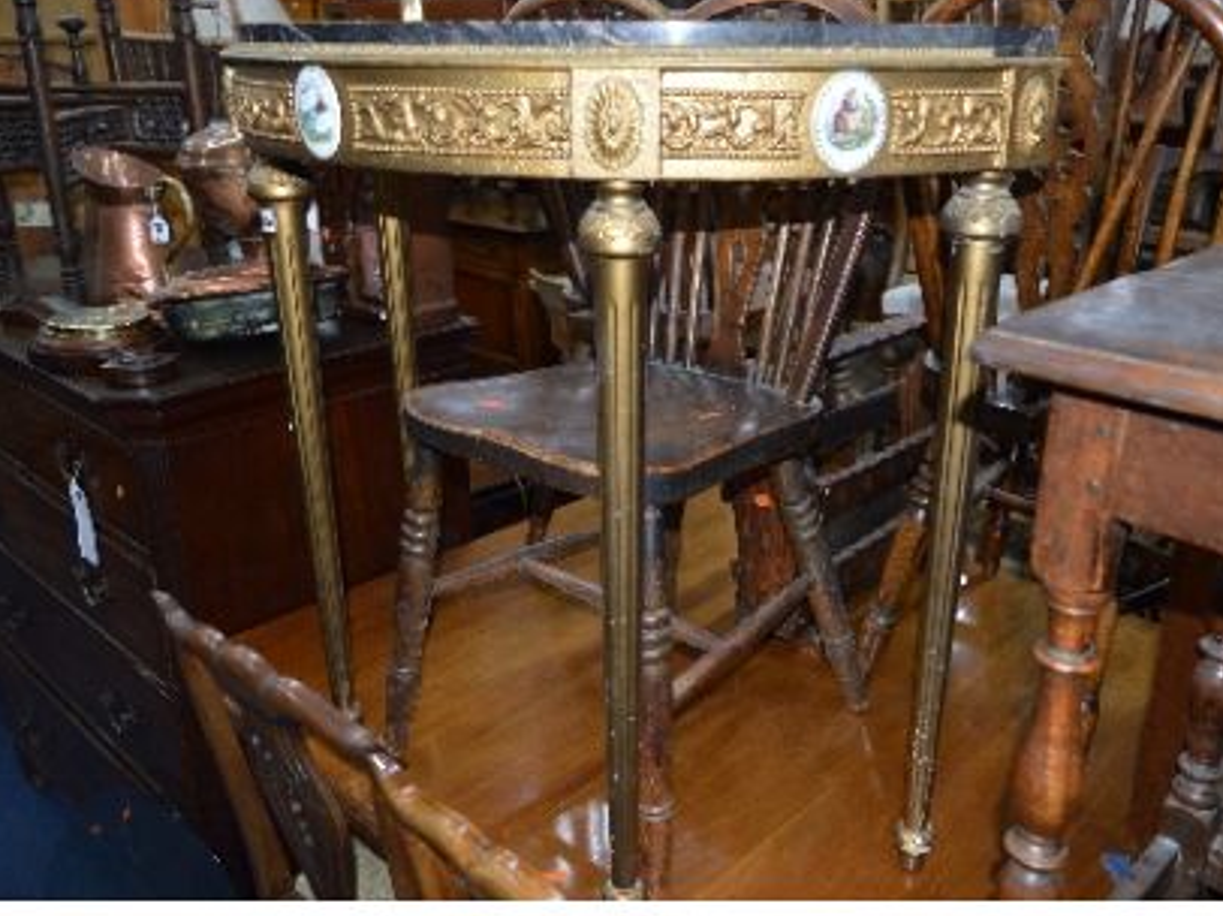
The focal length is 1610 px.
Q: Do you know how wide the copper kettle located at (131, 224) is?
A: About 20 cm.
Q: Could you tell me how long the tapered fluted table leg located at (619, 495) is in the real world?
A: About 58 cm.
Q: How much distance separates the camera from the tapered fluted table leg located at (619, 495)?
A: About 135 cm.
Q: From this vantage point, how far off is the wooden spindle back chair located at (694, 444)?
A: About 160 cm.
